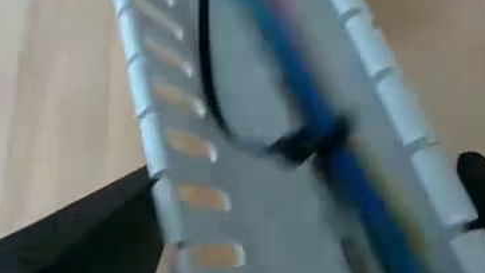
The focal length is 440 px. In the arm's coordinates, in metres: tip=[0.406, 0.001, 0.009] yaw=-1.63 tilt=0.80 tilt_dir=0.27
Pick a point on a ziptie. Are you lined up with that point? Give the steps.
Ziptie: at (205, 47)
Spot straight below the gripper: (326, 186)
Error right in the picture ≈ -0.038 m
Error up in the picture ≈ 0.049 m
Picture right, in the arm's axes = (cos(yaw), sin(yaw)) = (cos(-1.63), sin(-1.63)) = (-0.059, -0.998)
Picture up, in the arm's axes = (-sin(yaw), cos(yaw)) = (0.998, -0.059)
Move = error right × picture right + error up × picture up = -0.038 × (-0.059, -0.998) + 0.049 × (0.998, -0.059) = (0.051, 0.035) m
Target = tip + move = (0.406, 0.001) + (0.051, 0.035) = (0.457, 0.036) m
Length of the move = √(0.051² + 0.035²) = 0.062 m
Lined up (within 0.02 m)? 0.062 ≥ 0.02, so no
